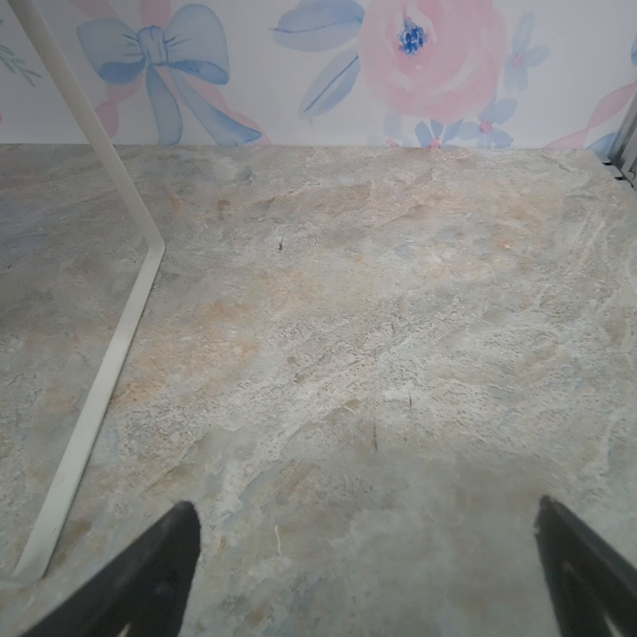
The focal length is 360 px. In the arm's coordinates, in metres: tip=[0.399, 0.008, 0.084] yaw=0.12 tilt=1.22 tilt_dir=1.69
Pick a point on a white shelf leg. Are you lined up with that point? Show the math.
White shelf leg: at (129, 325)
Where the gripper would land if it went straight down: (363, 576)
Error right in the image ≈ -0.149 m
Error up in the image ≈ 0.126 m
Image right, in the arm's axes = (cos(yaw), sin(yaw)) = (cos(0.12), sin(0.12)) = (0.993, 0.120)
Image up, in the arm's axes = (-sin(yaw), cos(yaw)) = (-0.120, 0.993)
Move = error right × image right + error up × image up = -0.149 × (0.993, 0.120) + 0.126 × (-0.120, 0.993) = (-0.163, 0.107) m
Goal = tip + move = (0.399, 0.008) + (-0.163, 0.107) = (0.236, 0.115) m
Distance to move = √((-0.163)² + 0.107²) = 0.195 m
Lined up (within 0.02 m)? 0.195 ≥ 0.02, so no
